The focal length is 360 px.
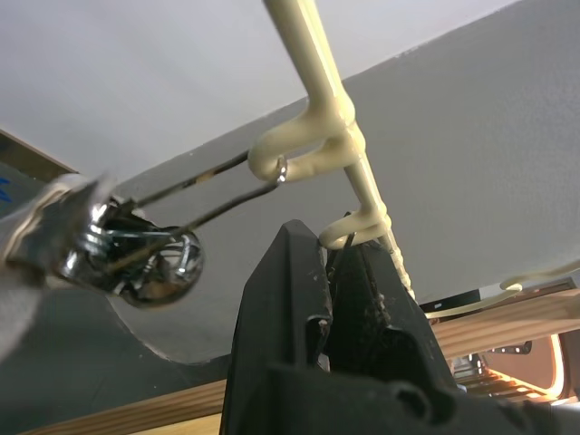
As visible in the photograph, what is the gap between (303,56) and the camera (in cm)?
6.2

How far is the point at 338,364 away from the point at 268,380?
0.022 metres

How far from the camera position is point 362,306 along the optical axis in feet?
0.224

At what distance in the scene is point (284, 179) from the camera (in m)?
0.077

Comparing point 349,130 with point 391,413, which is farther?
point 349,130

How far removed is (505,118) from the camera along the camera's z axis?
57.9 centimetres

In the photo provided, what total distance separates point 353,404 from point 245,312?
2.8cm

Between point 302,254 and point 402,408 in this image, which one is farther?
point 302,254

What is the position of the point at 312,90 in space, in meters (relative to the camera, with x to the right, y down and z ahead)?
(0.004, -0.023, 0.065)

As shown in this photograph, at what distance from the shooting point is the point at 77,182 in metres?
0.141

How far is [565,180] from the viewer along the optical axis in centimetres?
50.8

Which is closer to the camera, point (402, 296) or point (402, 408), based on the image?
point (402, 408)

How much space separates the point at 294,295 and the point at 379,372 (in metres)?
0.020

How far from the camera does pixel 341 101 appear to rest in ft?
0.218

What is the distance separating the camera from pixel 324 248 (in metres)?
0.087

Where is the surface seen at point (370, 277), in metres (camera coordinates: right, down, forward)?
(0.016, 0.012, 0.072)

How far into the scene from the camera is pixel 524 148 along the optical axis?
21.72 inches

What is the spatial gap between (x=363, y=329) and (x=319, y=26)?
0.054 meters

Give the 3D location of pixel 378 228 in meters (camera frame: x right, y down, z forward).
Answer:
(0.020, 0.003, 0.082)

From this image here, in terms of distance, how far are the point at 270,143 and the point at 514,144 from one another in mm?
616
